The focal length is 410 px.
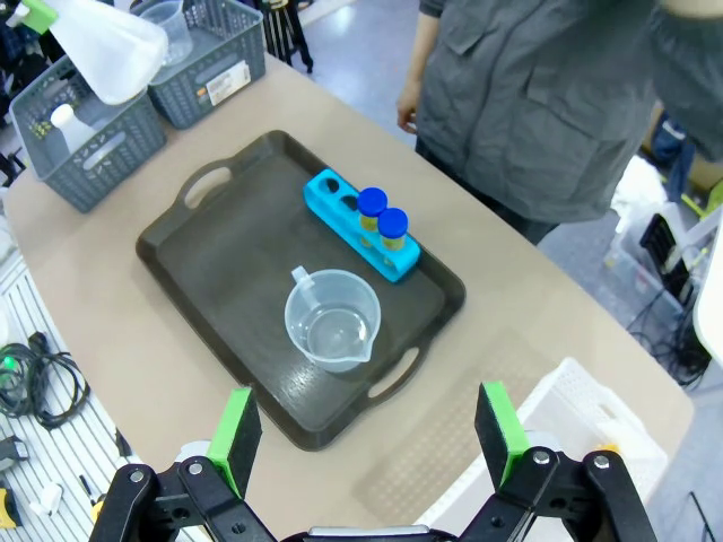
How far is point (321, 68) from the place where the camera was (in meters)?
1.928

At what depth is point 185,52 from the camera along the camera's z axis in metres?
0.686

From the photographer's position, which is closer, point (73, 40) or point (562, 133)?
point (73, 40)

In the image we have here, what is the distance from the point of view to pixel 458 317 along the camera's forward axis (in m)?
0.523

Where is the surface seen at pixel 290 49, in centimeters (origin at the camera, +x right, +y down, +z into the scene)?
(-32.6, -104.6, 164.8)

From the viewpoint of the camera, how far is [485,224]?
573 millimetres

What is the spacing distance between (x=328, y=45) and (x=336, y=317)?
2.002 metres

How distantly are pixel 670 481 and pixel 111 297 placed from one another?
6.370ft

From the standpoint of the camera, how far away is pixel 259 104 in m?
0.655

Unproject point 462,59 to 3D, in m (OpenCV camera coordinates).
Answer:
(0.143, -0.315, 0.518)

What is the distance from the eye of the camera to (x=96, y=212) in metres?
0.579

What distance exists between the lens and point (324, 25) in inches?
81.66

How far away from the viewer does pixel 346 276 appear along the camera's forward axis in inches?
16.42

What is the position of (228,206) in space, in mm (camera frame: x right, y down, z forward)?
(-197, -107, 576)

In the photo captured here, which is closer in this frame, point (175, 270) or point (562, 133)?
point (562, 133)

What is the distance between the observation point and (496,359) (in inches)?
19.82

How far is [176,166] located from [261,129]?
15.3 centimetres

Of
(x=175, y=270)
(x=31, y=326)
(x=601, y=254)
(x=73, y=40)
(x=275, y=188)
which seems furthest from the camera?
(x=601, y=254)

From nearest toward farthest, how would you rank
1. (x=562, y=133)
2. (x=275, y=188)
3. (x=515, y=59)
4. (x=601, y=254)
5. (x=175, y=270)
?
1. (x=515, y=59)
2. (x=562, y=133)
3. (x=175, y=270)
4. (x=275, y=188)
5. (x=601, y=254)

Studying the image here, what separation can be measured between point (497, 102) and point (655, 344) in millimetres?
1441

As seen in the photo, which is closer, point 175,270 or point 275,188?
point 175,270

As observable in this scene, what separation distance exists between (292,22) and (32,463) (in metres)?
1.797

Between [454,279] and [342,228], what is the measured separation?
0.531 ft
